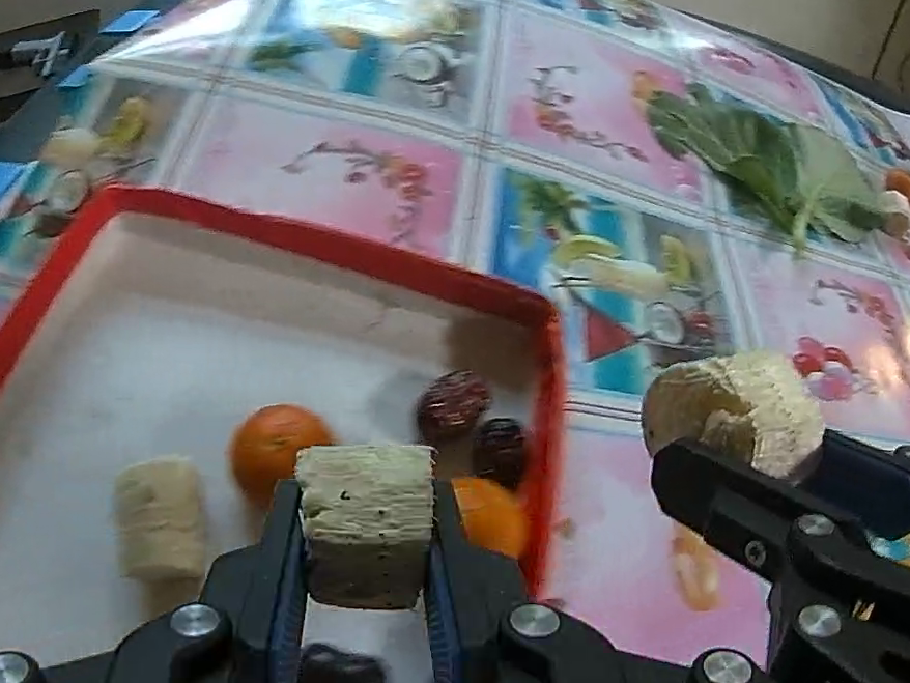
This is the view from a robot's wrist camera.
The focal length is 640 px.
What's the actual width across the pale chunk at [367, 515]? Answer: 2.2 cm
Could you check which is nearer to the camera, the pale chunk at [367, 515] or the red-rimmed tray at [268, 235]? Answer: the pale chunk
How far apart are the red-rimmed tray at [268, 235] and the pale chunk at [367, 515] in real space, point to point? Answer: 16.7 cm
